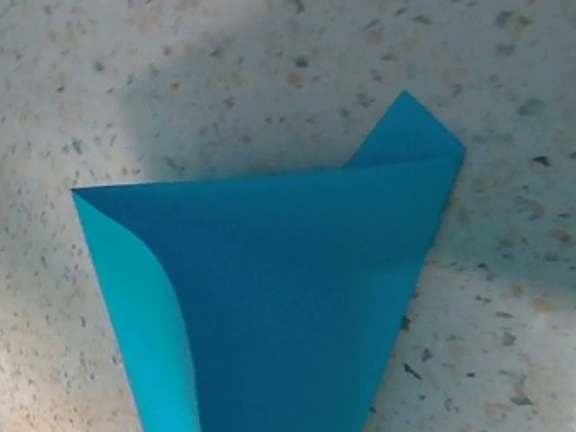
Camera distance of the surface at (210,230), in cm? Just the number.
9
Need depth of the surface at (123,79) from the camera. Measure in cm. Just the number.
16
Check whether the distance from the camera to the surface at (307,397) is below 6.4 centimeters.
no
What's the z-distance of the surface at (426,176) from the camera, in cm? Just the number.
11
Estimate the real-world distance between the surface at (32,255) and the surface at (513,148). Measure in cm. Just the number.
17
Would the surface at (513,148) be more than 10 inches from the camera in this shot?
no
